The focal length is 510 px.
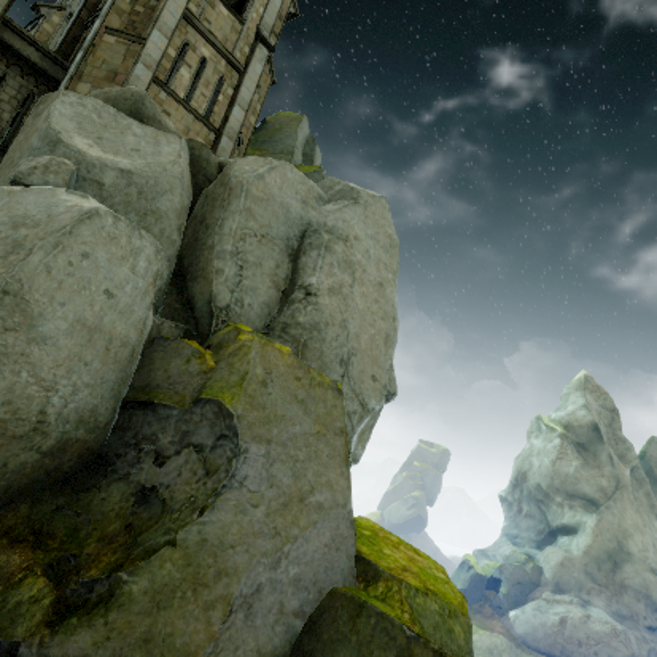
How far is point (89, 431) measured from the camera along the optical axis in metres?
10.5

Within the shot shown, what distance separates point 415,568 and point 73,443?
8206mm

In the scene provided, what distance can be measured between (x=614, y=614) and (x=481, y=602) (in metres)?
10.9

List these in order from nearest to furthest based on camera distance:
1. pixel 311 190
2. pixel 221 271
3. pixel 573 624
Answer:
pixel 221 271, pixel 311 190, pixel 573 624

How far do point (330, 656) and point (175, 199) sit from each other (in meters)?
11.7

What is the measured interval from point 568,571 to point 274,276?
146 feet

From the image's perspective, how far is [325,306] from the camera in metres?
16.6

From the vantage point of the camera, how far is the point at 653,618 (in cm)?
4463

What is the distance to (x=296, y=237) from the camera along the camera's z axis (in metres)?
17.3

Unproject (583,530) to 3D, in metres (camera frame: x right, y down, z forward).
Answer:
(24.49, 19.17, 49.18)

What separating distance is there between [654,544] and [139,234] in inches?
2273

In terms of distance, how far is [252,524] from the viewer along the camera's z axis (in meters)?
10.0

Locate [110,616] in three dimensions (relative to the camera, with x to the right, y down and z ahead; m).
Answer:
(-3.37, 4.43, 8.40)

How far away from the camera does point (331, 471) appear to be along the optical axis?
37.7 feet

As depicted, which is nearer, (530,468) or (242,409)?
(242,409)

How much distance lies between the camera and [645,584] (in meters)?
45.2

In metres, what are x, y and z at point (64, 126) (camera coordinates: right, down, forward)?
(-6.92, -5.36, 13.38)

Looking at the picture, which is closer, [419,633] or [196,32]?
[419,633]

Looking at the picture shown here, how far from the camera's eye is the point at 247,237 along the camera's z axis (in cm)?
1572

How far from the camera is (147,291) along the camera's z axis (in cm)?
1140

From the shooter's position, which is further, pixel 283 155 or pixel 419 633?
pixel 283 155

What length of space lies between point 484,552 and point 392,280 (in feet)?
146

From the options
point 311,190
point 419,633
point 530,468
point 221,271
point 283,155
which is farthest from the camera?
point 530,468
